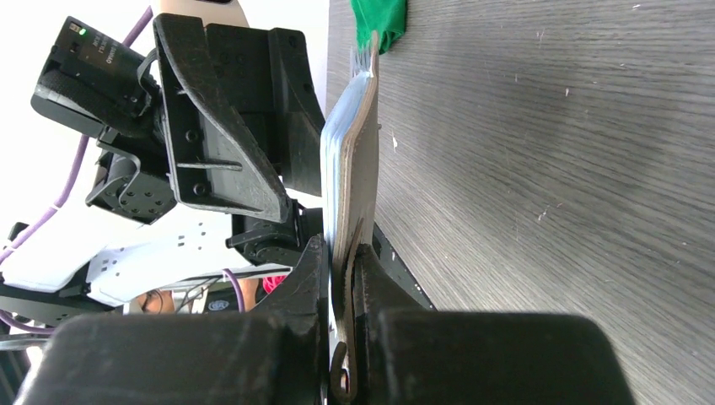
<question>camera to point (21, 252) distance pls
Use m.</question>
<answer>Roughly 0.366 m from the viewpoint.</answer>
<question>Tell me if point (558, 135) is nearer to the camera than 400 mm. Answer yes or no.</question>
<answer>Yes</answer>
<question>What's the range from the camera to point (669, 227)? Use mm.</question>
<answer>The depth is 121 mm.</answer>
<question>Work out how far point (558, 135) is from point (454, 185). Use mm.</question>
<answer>Around 93 mm.</answer>
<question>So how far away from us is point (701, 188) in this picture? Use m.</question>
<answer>0.111 m.</answer>
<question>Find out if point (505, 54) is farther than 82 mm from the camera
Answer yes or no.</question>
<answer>Yes</answer>
